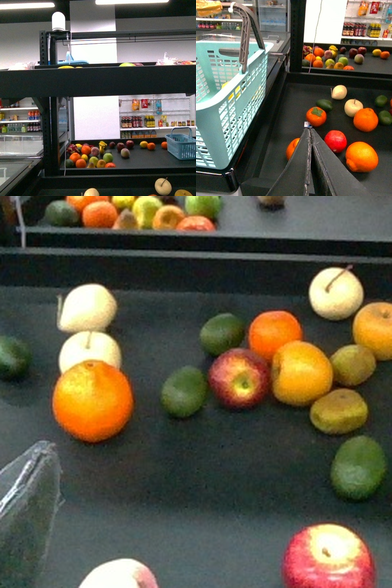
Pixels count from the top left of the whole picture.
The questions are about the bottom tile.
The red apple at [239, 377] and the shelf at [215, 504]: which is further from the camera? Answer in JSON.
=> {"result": "red apple"}
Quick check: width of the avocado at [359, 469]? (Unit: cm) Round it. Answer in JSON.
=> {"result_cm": 6}
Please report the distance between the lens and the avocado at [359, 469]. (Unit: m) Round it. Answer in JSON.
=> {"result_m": 0.62}
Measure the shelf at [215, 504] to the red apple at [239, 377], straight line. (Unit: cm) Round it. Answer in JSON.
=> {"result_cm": 17}
